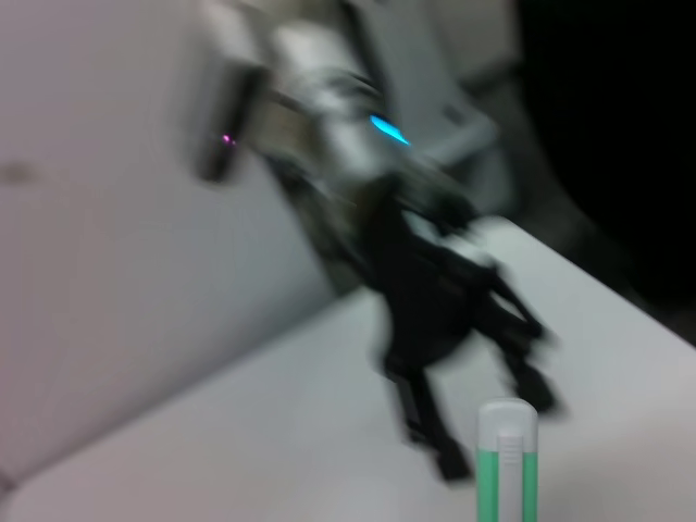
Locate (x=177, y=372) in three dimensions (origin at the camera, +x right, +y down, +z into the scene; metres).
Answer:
(-0.175, 0.117, 0.717)

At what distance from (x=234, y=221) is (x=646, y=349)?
399 millimetres

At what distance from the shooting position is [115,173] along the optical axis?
621 millimetres

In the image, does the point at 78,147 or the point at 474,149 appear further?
the point at 474,149

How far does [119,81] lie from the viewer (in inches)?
23.45

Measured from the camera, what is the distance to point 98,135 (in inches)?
23.80

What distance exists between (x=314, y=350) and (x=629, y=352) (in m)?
0.291

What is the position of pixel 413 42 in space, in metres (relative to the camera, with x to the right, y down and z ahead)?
(0.202, -0.611, 1.839)

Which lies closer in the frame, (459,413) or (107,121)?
(459,413)

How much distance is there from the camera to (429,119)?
1970 millimetres

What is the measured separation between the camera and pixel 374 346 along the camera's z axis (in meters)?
0.633

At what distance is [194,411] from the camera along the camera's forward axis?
663 millimetres

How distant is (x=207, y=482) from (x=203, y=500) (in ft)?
0.060

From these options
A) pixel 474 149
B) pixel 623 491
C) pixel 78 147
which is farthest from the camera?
pixel 474 149

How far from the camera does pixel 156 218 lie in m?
0.650

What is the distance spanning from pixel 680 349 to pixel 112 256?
0.500 metres

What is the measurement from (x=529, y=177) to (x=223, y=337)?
1.943 metres

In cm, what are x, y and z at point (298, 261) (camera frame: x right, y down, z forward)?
(-4.6, -0.3, 72.9)

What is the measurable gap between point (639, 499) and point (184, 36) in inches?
20.34

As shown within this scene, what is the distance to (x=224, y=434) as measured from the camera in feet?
2.027

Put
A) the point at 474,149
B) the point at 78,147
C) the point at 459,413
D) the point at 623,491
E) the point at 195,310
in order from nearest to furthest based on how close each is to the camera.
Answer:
the point at 623,491, the point at 459,413, the point at 78,147, the point at 195,310, the point at 474,149

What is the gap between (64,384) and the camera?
0.675 meters

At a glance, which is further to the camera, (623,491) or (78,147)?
(78,147)
